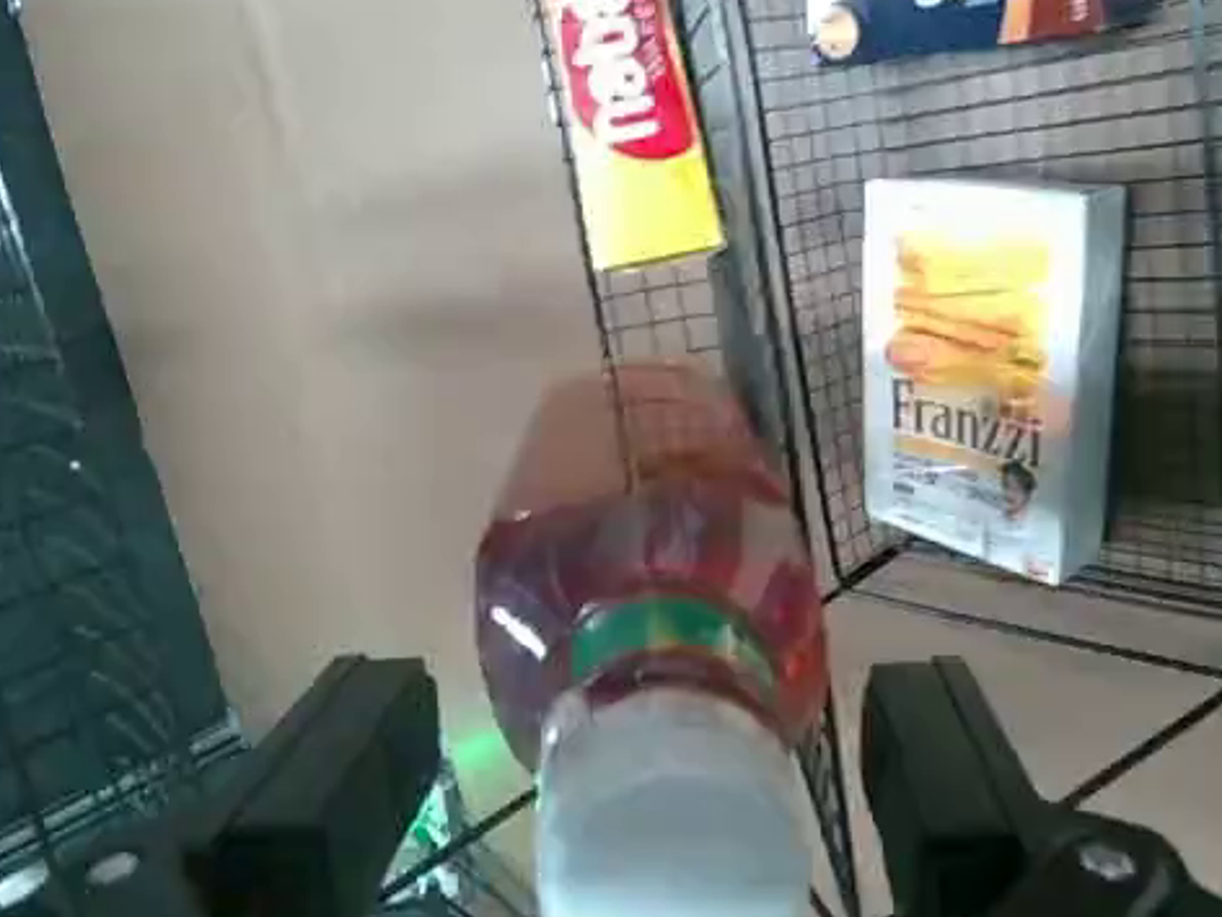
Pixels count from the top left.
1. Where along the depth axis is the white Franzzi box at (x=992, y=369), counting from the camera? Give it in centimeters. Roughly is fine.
39cm.
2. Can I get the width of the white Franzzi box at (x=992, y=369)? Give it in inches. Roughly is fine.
4in.
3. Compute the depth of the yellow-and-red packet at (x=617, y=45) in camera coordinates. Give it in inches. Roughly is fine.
10in.
